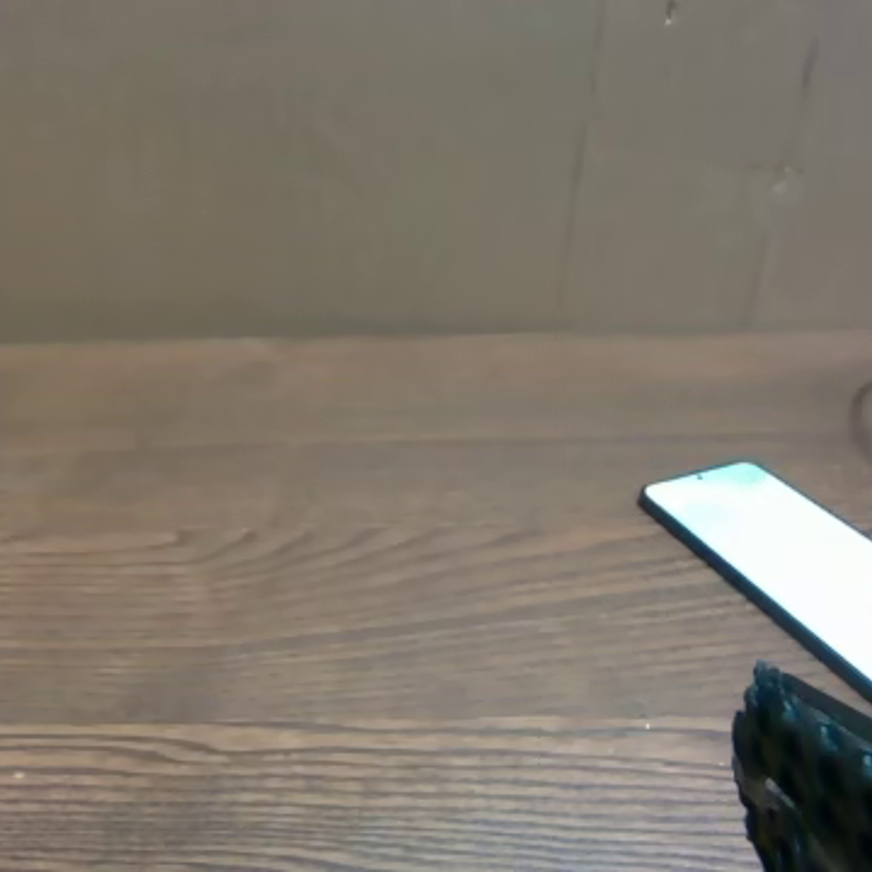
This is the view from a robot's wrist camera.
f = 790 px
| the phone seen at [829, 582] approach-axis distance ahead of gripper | 21.3cm |
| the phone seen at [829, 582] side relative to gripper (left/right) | Right |
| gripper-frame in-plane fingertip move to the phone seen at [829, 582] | 22.6cm right and 13.8cm down |
